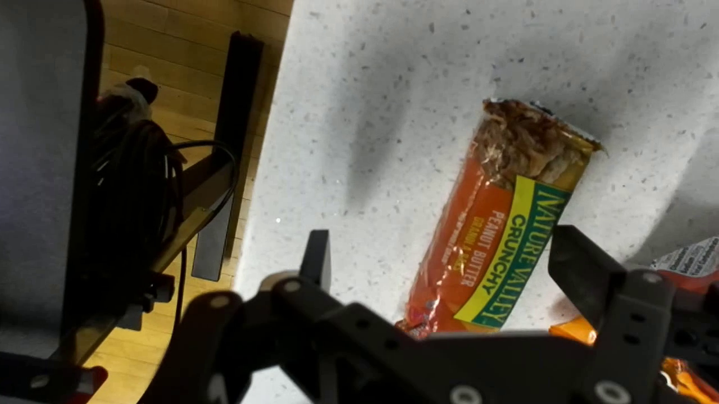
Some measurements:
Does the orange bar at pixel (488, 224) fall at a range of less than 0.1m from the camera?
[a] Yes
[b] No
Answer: b
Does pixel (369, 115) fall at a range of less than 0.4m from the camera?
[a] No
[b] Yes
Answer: b
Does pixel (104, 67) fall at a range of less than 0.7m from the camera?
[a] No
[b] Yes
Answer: a
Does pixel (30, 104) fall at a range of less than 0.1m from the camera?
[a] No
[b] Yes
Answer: a
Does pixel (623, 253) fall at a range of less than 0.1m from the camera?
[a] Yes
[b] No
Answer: b
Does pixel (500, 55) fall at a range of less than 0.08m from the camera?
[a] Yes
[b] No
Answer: b
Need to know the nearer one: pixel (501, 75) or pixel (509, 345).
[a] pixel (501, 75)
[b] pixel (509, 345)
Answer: b
